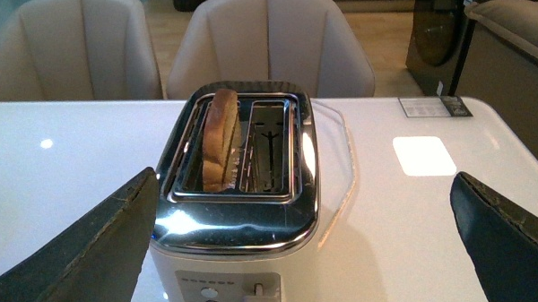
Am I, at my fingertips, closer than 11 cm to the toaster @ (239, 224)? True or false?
False

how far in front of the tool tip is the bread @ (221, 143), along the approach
18.9 cm

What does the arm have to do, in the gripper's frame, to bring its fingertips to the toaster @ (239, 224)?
Left by 3.6 cm, down by 15.6 cm, forward by 12.1 cm

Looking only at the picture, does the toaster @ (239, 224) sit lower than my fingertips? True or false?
True

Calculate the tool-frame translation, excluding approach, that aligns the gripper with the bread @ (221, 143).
Left by 5.8 cm, down by 12.7 cm

